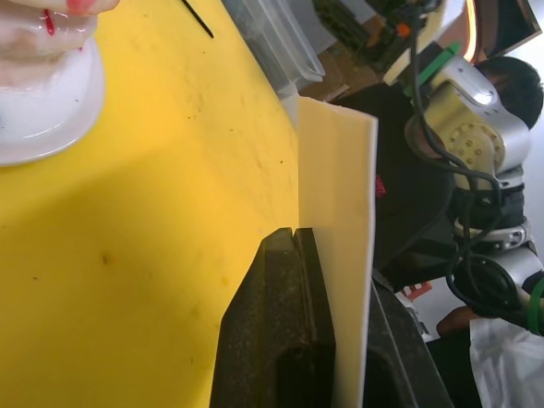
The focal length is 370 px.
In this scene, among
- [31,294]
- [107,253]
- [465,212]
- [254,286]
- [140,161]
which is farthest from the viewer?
[465,212]

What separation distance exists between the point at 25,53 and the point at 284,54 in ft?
1.175

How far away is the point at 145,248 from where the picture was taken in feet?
0.462

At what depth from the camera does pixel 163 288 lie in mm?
139

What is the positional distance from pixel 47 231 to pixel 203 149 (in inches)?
4.94

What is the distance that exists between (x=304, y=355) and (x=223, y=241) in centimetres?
14.2

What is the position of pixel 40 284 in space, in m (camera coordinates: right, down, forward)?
(-0.065, 0.023, 0.100)

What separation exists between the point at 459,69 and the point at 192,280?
291mm

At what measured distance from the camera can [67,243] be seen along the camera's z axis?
114 millimetres

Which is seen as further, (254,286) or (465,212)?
(465,212)

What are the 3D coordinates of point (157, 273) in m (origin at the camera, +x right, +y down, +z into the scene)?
(-0.044, 0.027, 0.140)

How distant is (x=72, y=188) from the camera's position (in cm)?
12.6

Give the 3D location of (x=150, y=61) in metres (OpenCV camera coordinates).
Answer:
(-0.072, -0.084, 0.215)

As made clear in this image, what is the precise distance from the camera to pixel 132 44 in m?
0.206

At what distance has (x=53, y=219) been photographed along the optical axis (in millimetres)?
114

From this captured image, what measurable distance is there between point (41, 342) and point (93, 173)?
6.5cm

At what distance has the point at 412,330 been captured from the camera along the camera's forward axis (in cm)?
6.3

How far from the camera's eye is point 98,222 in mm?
127

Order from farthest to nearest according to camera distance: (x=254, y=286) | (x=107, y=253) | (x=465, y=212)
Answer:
(x=465, y=212), (x=107, y=253), (x=254, y=286)

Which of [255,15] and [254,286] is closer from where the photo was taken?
[254,286]

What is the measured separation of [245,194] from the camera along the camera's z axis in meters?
0.248

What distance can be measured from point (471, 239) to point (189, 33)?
32.2cm
